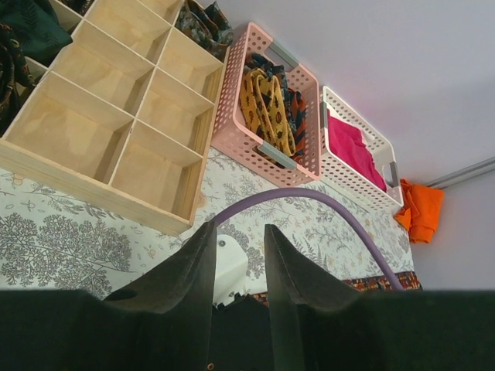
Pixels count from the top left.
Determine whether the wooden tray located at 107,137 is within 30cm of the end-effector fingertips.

No

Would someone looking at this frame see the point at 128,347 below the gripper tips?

Yes

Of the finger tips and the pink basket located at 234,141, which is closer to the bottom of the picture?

The finger tips

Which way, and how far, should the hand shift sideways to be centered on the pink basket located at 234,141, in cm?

Left: 1.8cm

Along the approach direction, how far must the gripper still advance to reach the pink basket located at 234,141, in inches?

13.1in

